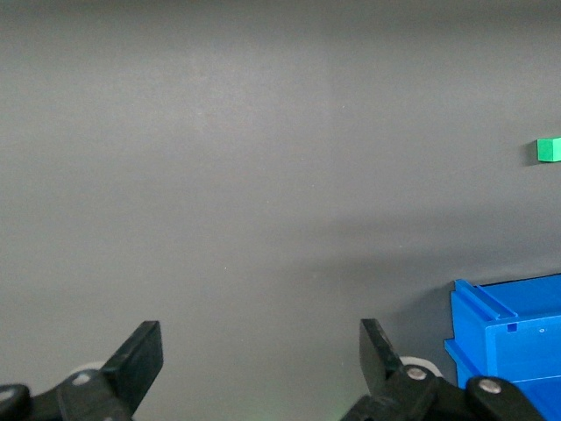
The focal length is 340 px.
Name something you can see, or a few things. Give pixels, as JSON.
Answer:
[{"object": "green cube", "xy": [549, 150]}]

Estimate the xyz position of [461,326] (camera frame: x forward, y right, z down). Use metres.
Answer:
(0.572, 0.303, 0.191)

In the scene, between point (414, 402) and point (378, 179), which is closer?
point (414, 402)

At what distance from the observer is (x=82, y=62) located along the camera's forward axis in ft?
1.769

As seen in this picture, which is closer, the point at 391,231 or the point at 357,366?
the point at 391,231

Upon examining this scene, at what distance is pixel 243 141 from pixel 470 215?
0.404m

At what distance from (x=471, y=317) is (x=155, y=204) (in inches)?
21.47

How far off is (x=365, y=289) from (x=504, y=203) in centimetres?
27.6

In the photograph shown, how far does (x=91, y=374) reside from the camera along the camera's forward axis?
0.110 metres

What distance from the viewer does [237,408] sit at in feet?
2.182

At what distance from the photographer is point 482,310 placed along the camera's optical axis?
0.499 meters

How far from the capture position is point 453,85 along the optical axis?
534 mm

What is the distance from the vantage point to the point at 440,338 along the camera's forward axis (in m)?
0.623

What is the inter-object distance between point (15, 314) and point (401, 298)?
72.0 cm

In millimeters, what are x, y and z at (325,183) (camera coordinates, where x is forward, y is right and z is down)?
(571, 71, -51)

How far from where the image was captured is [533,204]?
56.9 centimetres

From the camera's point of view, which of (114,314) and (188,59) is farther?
(114,314)

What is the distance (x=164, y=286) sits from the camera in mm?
616
